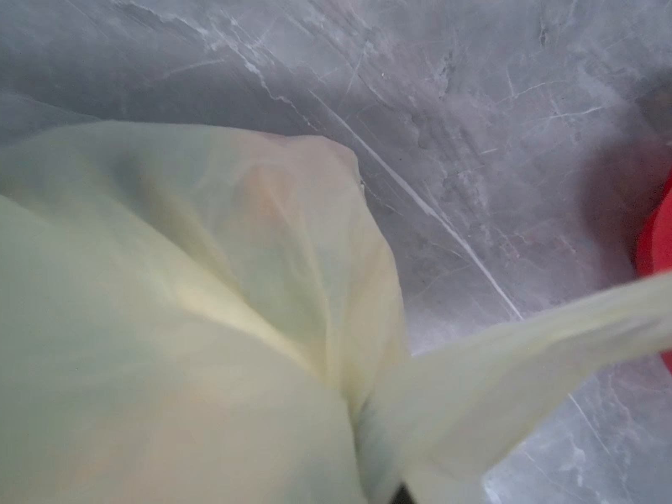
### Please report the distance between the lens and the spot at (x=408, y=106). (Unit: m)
0.211 meters.

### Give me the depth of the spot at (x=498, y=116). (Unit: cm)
21.7 centimeters.

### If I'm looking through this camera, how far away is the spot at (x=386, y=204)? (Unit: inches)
8.2 inches.

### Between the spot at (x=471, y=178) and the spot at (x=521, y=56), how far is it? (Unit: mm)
106 millimeters.

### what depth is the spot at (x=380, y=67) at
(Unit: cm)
20.9 centimeters.

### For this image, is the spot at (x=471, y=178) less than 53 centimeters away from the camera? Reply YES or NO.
YES.

